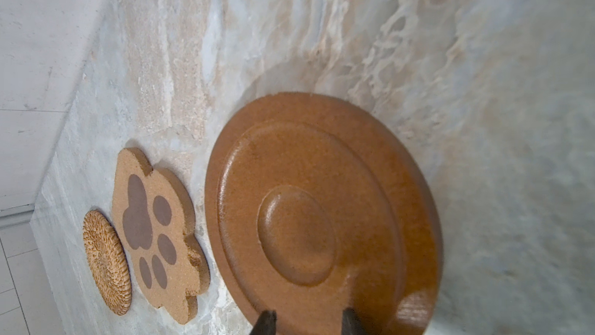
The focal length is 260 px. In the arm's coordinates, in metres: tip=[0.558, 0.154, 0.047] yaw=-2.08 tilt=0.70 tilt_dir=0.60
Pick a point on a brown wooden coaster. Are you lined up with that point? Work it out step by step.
Brown wooden coaster: pixel (322, 217)
Going straight down, the gripper lands at: (319, 306)
Gap right in the picture ≈ 0.002 m
Gap up in the picture ≈ 0.035 m
Picture right, in the arm's axes = (cos(yaw), sin(yaw)) = (cos(-2.08), sin(-2.08)) = (-0.487, -0.873)
Picture up, in the arm's axes = (-sin(yaw), cos(yaw)) = (0.873, -0.487)
Move = gap right · picture right + gap up · picture up = 0.002 · (-0.487, -0.873) + 0.035 · (0.873, -0.487) = (0.030, -0.019) m
New position = tip + move = (0.558, 0.154) + (0.030, -0.019) = (0.588, 0.135) m
Distance to move = √(0.030² + (-0.019)²) = 0.036 m
Lined up (within 0.02 m)? 0.036 ≥ 0.02, so no
